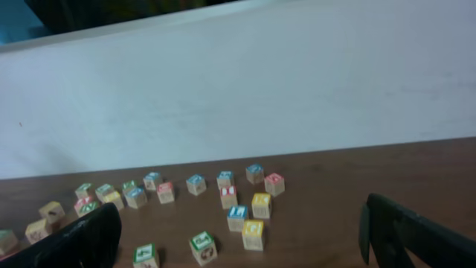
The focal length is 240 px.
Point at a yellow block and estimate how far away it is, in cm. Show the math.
Position in the image: (253, 226)
Endpoints: (243, 228), (262, 228)
Size in pixels = 262 - 243 = 19 px
True size ≈ 3.0 cm
Distance = focal length · true size / size in pixels = 240 · 3.0 / 19 = 37.9 cm
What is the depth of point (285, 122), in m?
0.600
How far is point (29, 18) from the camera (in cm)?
62.3
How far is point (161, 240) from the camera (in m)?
0.413
